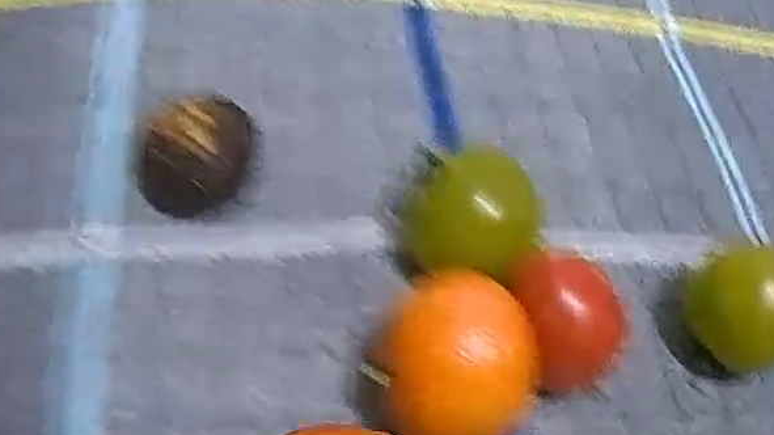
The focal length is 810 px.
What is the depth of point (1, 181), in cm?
21.8
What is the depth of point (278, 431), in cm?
19.0
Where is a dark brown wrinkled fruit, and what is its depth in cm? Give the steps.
Position in the image: (198, 139)
Edge pixels: (139, 156), (253, 156)
Apparent span = 253 - 139 = 114 px
True span ≈ 3.1 cm
Depth = focal length * true span / apparent span = 810 * 3.1 / 114 = 22.0 cm
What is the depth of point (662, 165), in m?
0.25
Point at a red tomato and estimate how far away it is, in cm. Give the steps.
Position in the image: (570, 299)
Edge pixels: (551, 251), (593, 382)
Apparent span = sqrt((593 - 551)^2 + (382 - 251)^2) = 138 px
True span ≈ 3.3 cm
Depth = focal length * true span / apparent span = 810 * 3.3 / 138 = 19.4 cm
